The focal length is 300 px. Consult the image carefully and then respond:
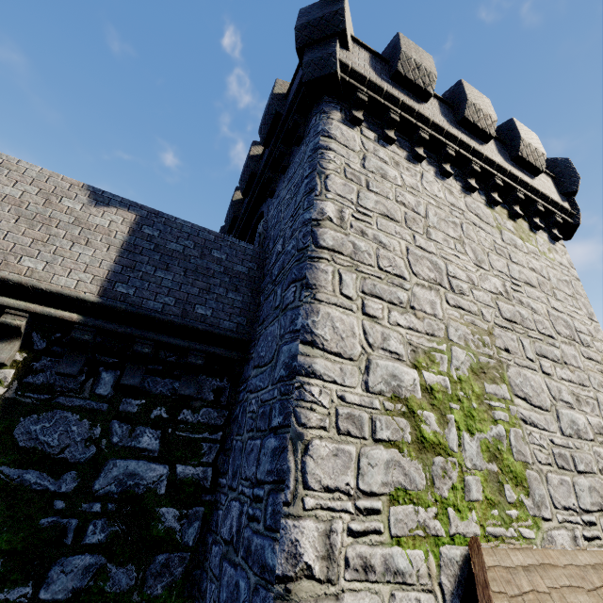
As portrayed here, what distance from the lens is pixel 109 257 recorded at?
5.98 m

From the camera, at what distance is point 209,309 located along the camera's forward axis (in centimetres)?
644

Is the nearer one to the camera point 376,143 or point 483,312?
point 483,312

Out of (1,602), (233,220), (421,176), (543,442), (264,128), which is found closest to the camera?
(1,602)

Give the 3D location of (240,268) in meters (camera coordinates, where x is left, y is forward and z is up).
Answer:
(1.45, 7.21, 0.80)

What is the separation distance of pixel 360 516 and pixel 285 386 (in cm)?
175

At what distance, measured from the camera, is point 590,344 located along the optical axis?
809 centimetres

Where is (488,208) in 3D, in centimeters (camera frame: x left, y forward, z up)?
(-549, 884, 272)

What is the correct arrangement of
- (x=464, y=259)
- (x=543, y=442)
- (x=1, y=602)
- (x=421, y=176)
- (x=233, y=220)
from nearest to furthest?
(x=1, y=602), (x=543, y=442), (x=464, y=259), (x=421, y=176), (x=233, y=220)

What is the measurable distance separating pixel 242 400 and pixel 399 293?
356 cm

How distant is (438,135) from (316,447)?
8878 millimetres

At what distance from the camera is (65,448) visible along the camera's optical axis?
193 inches

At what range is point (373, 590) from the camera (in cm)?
329

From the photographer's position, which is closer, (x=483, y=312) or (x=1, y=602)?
(x=1, y=602)

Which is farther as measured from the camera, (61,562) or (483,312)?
(483,312)

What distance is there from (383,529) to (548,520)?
10.8 ft

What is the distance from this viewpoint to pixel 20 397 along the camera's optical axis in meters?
4.93

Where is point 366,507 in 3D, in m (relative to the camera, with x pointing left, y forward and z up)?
(-0.78, 3.63, -2.48)

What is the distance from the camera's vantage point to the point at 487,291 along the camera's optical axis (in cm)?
690

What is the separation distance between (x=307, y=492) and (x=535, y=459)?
4.48 metres

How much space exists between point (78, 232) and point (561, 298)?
39.4 ft

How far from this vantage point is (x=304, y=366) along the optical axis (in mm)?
4137

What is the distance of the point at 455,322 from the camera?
232 inches
